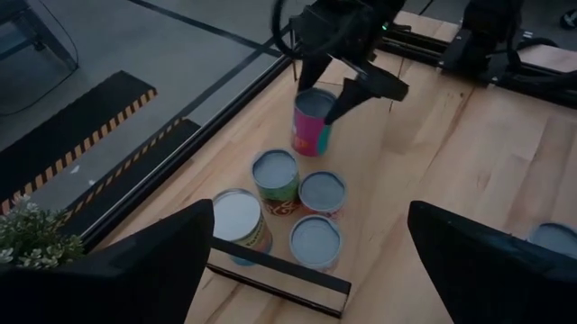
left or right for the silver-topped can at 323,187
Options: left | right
right

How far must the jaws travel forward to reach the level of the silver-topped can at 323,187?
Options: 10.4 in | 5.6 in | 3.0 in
10.4 in

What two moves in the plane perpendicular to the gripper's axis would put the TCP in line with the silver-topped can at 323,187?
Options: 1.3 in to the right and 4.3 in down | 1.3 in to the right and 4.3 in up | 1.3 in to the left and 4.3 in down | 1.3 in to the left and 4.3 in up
1.3 in to the right and 4.3 in down

